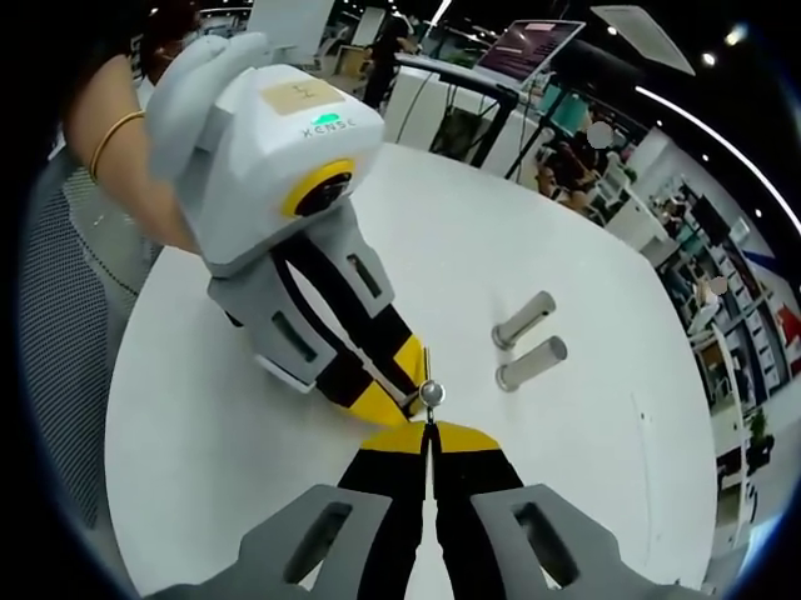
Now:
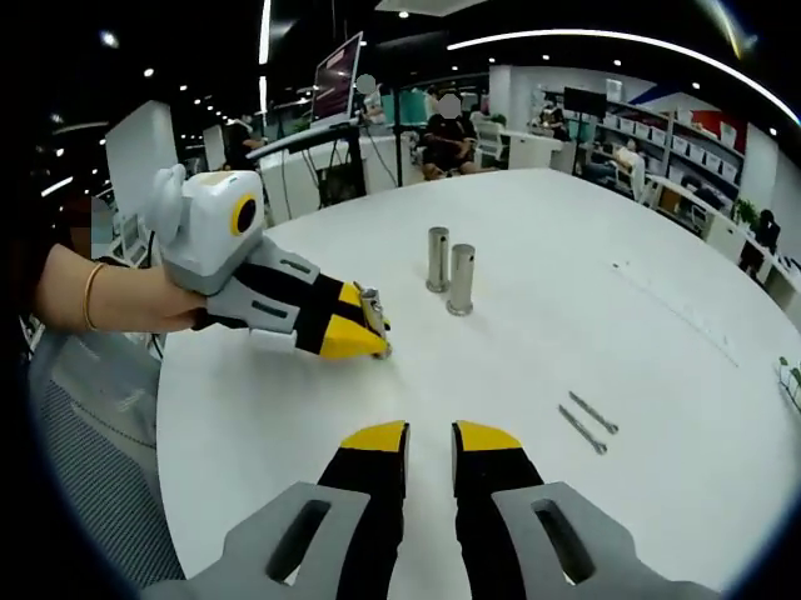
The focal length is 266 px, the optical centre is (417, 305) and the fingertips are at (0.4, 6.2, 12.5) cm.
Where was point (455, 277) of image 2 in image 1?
[528, 357]
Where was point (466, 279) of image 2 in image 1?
[536, 366]
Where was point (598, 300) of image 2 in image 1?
[609, 445]
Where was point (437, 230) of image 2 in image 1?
[546, 299]
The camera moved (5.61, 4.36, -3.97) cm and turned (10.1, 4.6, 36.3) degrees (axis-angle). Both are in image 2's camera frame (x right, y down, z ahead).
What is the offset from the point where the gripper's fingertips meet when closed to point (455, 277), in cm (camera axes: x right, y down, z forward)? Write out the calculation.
Same point in image 1: (528, 357)
Lens distortion: too large to triangulate
Depth ≈ 22.4 cm
Right of the camera = (x - centre x) × depth / focal length = (455 - 417) × 22.4 / 266 = 3.2 cm
Down from the camera = (y - centre y) × depth / focal length = (277 - 305) × 22.4 / 266 = -2.4 cm
From the fingertips = (right, down, depth) - fingertips = (3.2, -2.4, 22.4) - (0.4, 6.2, 12.5) = (2.8, -8.6, 9.9) cm
Is that point where the fingertips would close? no
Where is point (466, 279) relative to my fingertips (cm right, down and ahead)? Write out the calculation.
Same point in image 1: (536, 366)
Lens distortion: too large to triangulate
Depth ≈ 22.2 cm
Right of the camera = (x - centre x) × depth / focal length = (466 - 417) × 22.2 / 266 = 4.1 cm
Down from the camera = (y - centre y) × depth / focal length = (279 - 305) × 22.2 / 266 = -2.2 cm
From the fingertips = (right, down, depth) - fingertips = (4.1, -2.2, 22.2) - (0.4, 6.2, 12.5) = (3.7, -8.4, 9.7) cm
Is that point where the fingertips would close? no
